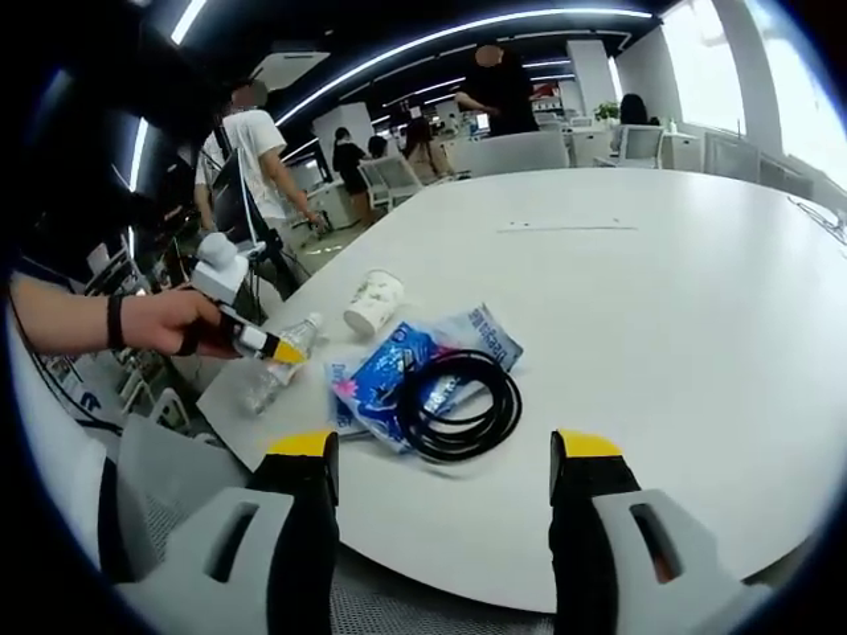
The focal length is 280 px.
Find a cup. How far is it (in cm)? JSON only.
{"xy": [377, 298], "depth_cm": 38.1}
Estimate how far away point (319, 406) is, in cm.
30.7
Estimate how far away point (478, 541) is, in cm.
15.0
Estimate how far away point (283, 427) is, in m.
0.289
